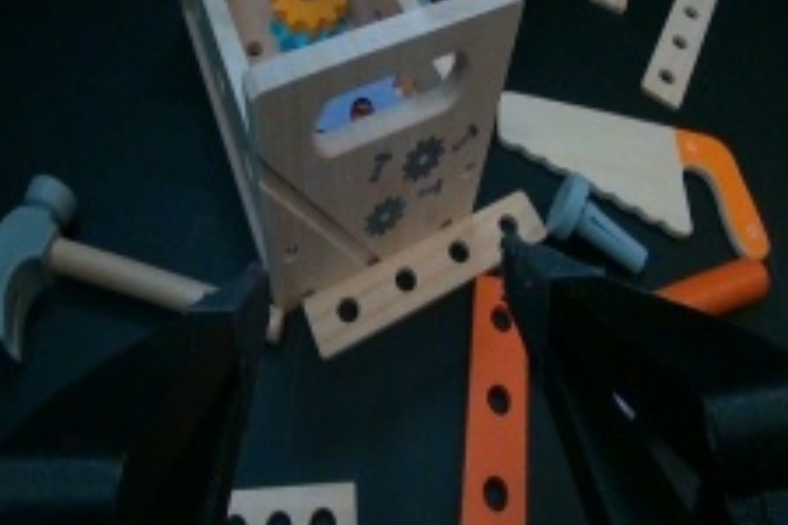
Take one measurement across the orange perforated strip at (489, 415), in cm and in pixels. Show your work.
Real size ≈ 2.9 cm
Edges: (468, 415), (527, 417)
Size in the image = sqrt((527 - 468)^2 + (417 - 415)^2) = 59 px
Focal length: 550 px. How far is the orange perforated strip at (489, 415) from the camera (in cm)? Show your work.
Distance from the camera = focal length * real size / size in the image = 550 * 2.9 / 59 = 27.0 cm
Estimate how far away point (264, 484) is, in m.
0.247
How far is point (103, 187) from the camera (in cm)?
31.5
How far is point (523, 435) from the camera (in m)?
0.260
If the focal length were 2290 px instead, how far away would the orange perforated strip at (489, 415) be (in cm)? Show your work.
Distance from the camera = focal length * real size / size in the image = 2290 * 2.9 / 59 = 112.6 cm
